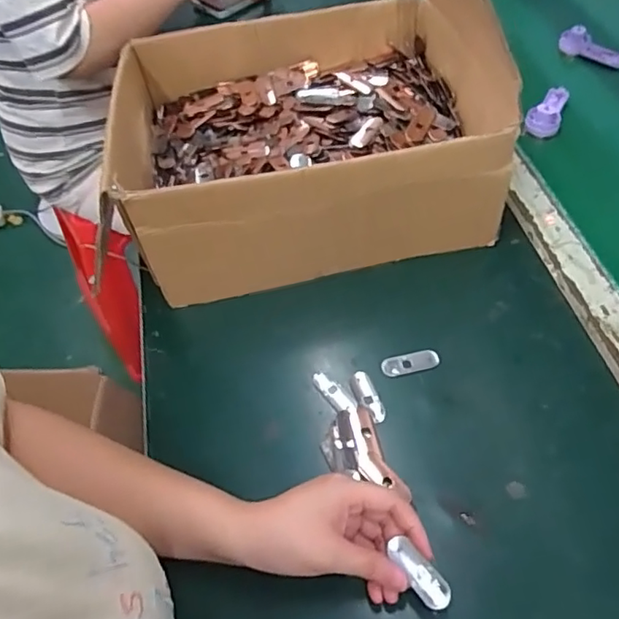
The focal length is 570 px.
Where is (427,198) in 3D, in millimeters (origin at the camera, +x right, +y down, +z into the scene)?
(107, -101, 513)

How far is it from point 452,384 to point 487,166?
194 millimetres

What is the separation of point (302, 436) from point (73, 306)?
1.154 meters

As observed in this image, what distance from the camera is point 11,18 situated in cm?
73.0

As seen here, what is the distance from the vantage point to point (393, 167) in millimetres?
484

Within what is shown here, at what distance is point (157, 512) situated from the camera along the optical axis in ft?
1.331

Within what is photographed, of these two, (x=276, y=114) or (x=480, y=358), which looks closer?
(x=480, y=358)

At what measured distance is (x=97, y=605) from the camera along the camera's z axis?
277 mm

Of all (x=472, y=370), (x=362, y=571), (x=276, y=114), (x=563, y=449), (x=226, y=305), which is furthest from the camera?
(x=276, y=114)

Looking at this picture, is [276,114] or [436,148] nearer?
[436,148]

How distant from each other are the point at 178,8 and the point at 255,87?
11.53 inches

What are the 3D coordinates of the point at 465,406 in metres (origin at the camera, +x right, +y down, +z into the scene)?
(0.132, 0.082, 0.480)

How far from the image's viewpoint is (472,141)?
478 mm

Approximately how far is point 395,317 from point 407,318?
0.012 meters

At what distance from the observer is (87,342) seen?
1409mm

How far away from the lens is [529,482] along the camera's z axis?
17.15 inches

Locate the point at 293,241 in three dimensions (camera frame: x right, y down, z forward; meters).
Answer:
(-0.015, -0.063, 0.531)

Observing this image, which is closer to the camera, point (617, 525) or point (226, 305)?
point (617, 525)

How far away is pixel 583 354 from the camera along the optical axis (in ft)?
1.620

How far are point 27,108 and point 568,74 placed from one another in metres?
0.799

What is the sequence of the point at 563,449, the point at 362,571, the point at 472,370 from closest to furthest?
the point at 362,571, the point at 563,449, the point at 472,370

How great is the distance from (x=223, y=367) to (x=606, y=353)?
13.42 inches

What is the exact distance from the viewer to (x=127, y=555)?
1.018ft
